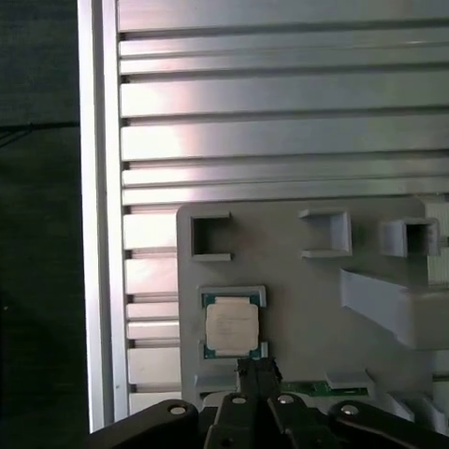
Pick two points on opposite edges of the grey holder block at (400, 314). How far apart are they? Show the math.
Real span ~ 2.8 cm
Opposite edges: (396, 338), (405, 286)
Span in pixels = sqrt((405 - 396)**2 + (338 - 286)**2) = 53 px
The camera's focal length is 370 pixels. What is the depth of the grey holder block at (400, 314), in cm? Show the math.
Distance from the camera = focal length * real span / span in pixels = 370 * 2.8 / 53 = 19.5 cm
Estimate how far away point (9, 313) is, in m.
1.15
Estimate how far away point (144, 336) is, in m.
0.33
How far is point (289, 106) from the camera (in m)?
0.33
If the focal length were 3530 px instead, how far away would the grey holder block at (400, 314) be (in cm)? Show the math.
Distance from the camera = focal length * real span / span in pixels = 3530 * 2.8 / 53 = 186.5 cm
